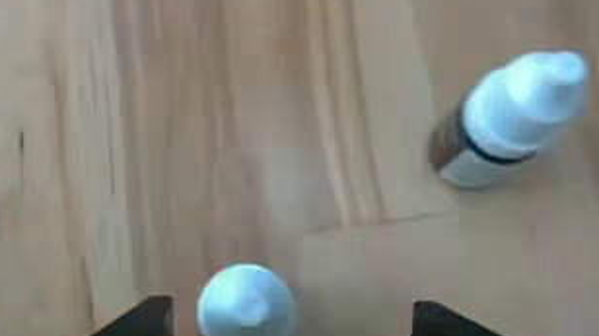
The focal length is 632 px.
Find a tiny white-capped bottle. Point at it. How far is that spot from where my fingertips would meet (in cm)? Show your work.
Where the fingertips would meet: pixel (305, 333), depth: about 11.0 cm
Tiny white-capped bottle: pixel (246, 313), depth: about 10.0 cm
Forward = object depth - fingertip depth = 10.0 - 11.0 = -1.0 cm
Right of the fingertips: about -1.0 cm
Down from the fingertips: about -0.5 cm
Distance = sqrt(forward^2 + right^2 + down^2) = sqrt((-1.0)^2 + (-1.0)^2 + (-0.5)^2) = 1.5 cm
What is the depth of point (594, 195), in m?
0.15
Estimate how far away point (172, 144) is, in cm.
15.1
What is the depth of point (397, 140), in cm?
15.3
